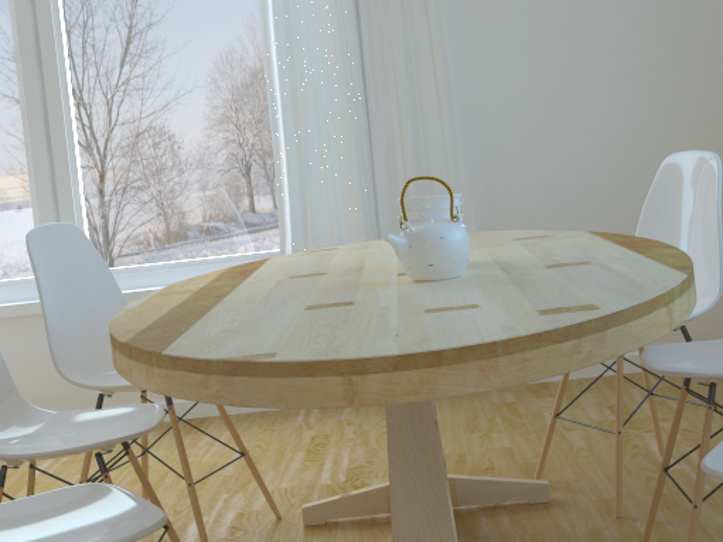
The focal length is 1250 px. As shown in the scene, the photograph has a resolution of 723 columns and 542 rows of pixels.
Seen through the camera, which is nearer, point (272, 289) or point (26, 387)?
point (272, 289)

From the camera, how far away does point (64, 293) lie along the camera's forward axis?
349 cm

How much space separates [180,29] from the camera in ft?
16.8

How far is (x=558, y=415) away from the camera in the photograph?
3601mm

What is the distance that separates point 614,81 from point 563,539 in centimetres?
238

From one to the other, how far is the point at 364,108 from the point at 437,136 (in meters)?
0.31

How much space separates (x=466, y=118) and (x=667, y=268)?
9.14 feet

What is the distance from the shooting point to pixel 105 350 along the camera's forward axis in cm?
357

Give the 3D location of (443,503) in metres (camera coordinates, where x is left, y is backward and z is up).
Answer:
(-0.14, -2.17, -0.39)

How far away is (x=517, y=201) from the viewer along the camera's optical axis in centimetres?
506

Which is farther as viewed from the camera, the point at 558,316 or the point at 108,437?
the point at 108,437

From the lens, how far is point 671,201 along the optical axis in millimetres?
3640

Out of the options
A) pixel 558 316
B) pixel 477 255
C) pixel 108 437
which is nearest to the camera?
pixel 558 316

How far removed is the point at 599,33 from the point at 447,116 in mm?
700

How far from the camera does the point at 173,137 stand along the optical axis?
16.9 ft

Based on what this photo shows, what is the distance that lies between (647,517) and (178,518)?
134 centimetres

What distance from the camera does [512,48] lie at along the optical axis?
4.99 m

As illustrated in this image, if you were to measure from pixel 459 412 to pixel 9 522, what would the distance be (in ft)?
9.14

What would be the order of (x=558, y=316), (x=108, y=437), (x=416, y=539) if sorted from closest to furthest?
1. (x=558, y=316)
2. (x=416, y=539)
3. (x=108, y=437)

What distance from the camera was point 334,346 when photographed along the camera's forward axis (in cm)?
182

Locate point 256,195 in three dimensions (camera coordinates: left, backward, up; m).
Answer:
(0.43, -5.18, 0.31)

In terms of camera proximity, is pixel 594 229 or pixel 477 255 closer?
pixel 477 255

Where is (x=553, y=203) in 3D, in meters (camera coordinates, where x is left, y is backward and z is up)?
(-0.77, -5.05, 0.28)
